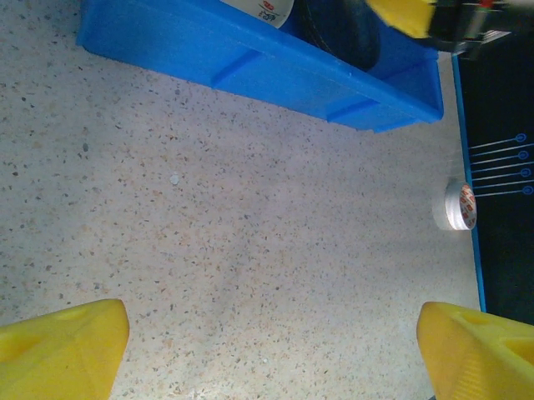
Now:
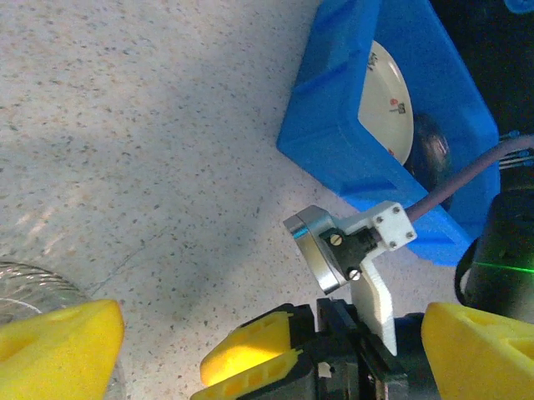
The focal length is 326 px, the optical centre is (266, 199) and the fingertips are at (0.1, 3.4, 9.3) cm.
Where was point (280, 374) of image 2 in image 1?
out of view
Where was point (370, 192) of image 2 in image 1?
[241, 70]
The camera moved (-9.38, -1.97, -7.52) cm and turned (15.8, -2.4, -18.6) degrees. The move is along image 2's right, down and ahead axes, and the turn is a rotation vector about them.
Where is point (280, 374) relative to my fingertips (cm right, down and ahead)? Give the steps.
Match in image 1: out of view, so can't triangulate
Depth ≈ 14.9 cm
Right of the camera = (x - centre x) * depth / focal length = (280 - 266) * 14.9 / 326 = 0.6 cm
Down from the camera = (y - centre y) * depth / focal length = (374 - 199) * 14.9 / 326 = 8.0 cm
From the fingertips = (right, down, depth) - fingertips = (0.6, 8.0, 14.9) - (0.1, 3.4, 9.3) = (0.5, 4.6, 5.6) cm
If I closed now, would that point be between the fingertips? no
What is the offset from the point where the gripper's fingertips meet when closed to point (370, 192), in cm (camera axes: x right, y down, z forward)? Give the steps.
Match in image 1: (241, 70)
Lens distortion: small
Without the rotation = (241, 70) rotated by (-15.8, 2.4, 18.6) degrees = (281, 166)
Disparity in x = 281 - 370 = -89 px
Pixels from centre = 281 - 266 = 15 px
Depth = (focal length * move right - pixels from centre * move ahead) / disparity = (326 * (-9.38) - 15 * (-7.52)) / (-89) = (-3057.88 - (-112.8)) / (-89) = -2945.08 / (-89) = 33.1 cm
Right of the camera = (x - centre x) * depth / focal length = (370 - 266) * 33.1 / 326 = 10.6 cm
Down from the camera = (y - centre y) * depth / focal length = (192 - 199) * 33.1 / 326 = -0.7 cm
From the fingertips = (right, down, depth) - fingertips = (10.6, -0.7, 33.1) - (0.1, 3.4, 9.3) = (10.5, -4.1, 23.8) cm
If I closed now, would that point be between the fingertips? no
